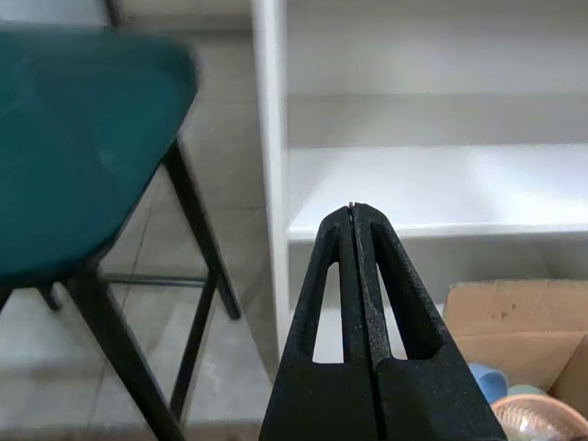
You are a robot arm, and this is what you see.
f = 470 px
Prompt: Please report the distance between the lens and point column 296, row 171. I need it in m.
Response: 0.644

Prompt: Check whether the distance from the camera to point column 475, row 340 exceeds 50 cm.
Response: Yes.

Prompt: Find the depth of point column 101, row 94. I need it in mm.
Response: 501

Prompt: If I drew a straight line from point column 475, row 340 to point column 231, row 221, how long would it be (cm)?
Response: 73.9

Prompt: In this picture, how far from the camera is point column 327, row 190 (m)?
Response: 0.615

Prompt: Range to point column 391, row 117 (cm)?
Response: 74.4

